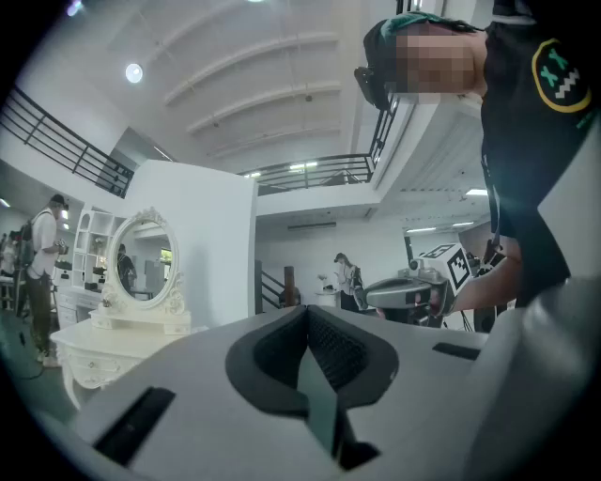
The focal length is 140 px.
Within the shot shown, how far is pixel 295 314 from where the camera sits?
0.289 ft

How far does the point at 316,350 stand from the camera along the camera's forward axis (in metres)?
0.088

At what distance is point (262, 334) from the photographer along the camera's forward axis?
0.201 feet

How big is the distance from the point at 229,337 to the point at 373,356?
65 millimetres

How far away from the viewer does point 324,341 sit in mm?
81

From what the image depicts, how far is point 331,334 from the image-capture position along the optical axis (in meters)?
0.075

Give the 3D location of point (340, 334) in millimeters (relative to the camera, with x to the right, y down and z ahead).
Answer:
(21, 53, 67)

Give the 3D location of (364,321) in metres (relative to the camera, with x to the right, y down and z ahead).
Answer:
(0.037, 0.049, 0.073)

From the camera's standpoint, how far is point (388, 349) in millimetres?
46

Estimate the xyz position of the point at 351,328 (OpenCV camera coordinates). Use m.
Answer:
(0.027, 0.049, 0.067)

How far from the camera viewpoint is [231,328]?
0.066 m

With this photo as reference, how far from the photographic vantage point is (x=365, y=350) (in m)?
0.050

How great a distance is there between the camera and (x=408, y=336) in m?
0.050
